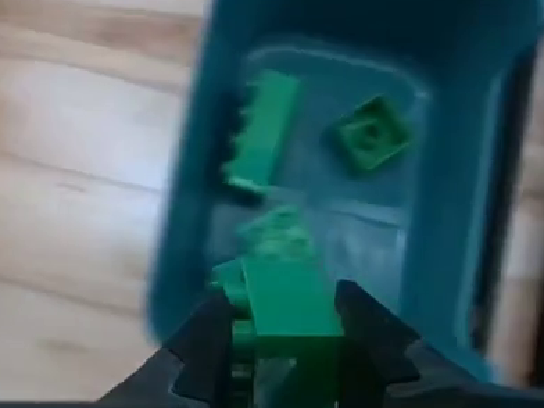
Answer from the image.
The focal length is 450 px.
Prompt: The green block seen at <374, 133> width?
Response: roughly 1.4 in

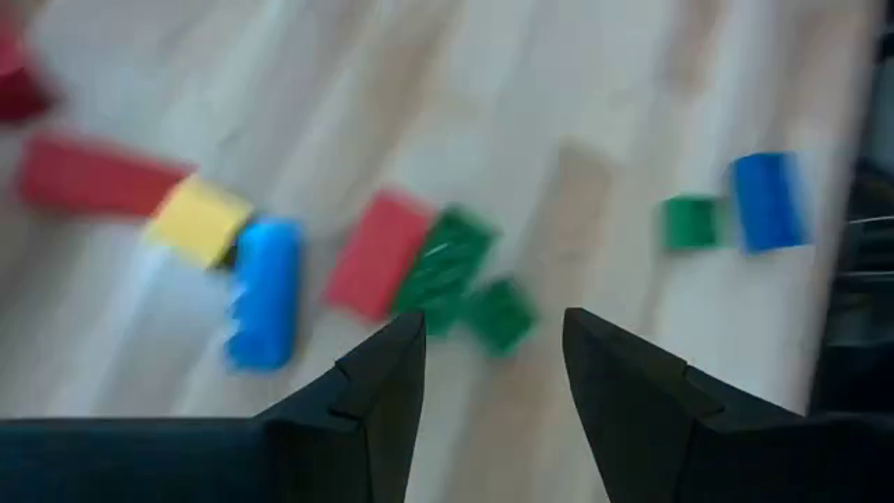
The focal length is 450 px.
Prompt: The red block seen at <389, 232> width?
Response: roughly 1.2 in

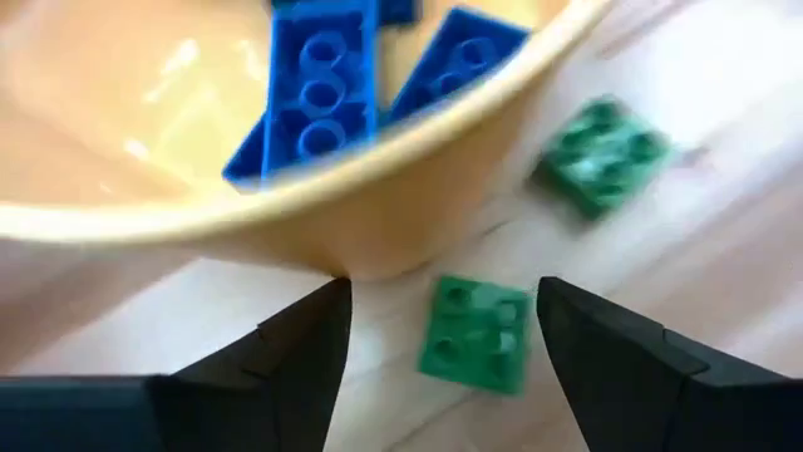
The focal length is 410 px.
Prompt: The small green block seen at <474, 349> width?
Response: roughly 1.2 in

